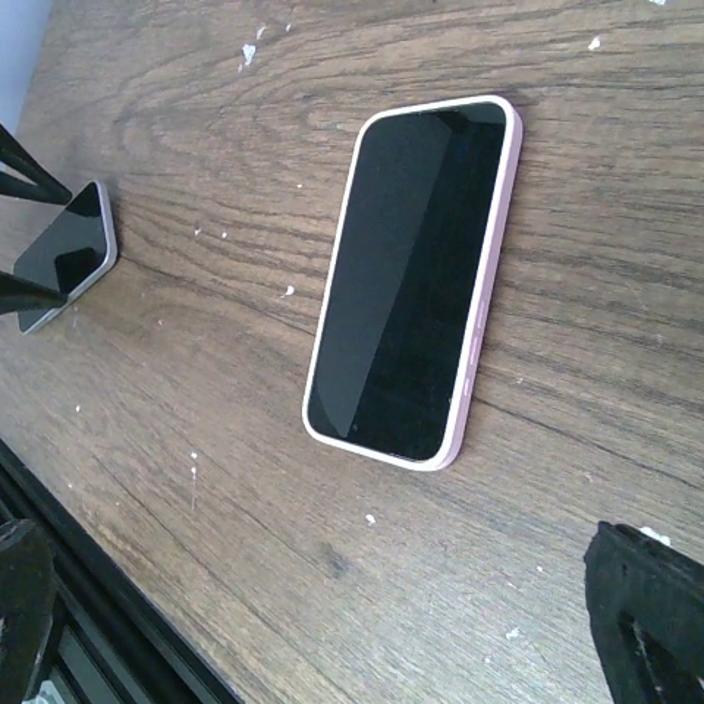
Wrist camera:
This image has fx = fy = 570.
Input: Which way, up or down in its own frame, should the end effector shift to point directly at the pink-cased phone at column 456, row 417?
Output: down
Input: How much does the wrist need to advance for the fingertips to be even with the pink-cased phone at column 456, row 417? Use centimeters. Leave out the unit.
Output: 11
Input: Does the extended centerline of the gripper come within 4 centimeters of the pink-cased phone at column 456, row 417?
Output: nope
